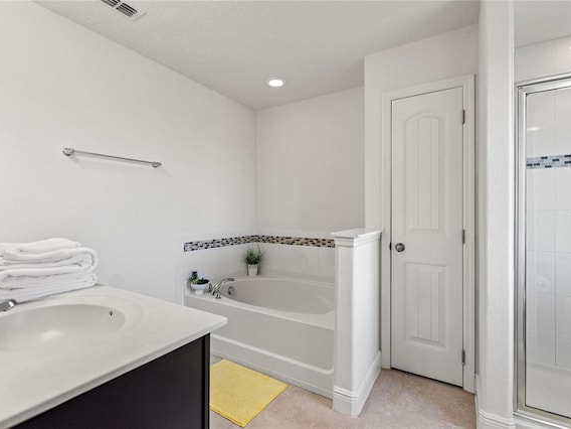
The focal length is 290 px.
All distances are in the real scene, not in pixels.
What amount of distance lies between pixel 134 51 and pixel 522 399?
3.22m

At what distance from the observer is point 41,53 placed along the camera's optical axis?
1.72m

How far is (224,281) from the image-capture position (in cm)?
265

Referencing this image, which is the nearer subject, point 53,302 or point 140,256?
point 53,302

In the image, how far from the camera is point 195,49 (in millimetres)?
2179

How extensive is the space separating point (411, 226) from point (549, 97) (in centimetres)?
100

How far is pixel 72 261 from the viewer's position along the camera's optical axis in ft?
4.81

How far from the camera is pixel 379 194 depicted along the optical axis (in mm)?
2201

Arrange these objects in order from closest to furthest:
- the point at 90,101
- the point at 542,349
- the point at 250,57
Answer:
the point at 542,349 < the point at 90,101 < the point at 250,57

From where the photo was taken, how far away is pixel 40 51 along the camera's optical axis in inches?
67.4

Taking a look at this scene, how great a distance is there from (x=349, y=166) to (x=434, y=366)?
1765 millimetres

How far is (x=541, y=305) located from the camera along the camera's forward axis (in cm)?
158

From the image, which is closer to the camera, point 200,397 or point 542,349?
point 200,397

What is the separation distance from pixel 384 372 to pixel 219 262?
68.3 inches

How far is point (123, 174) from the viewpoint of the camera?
2123mm

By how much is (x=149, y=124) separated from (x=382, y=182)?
1.85 m

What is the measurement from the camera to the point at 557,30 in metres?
1.47

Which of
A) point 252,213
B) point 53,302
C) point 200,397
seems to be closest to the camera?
point 200,397

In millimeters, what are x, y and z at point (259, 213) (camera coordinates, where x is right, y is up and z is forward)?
(-299, 7, 3432)

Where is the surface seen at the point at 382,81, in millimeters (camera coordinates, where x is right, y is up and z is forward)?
(728, 999, 2203)

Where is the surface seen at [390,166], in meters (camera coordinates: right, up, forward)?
(0.77, 0.35, 2.16)

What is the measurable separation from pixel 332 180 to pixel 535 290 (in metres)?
1.79

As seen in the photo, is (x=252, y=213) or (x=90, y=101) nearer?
(x=90, y=101)
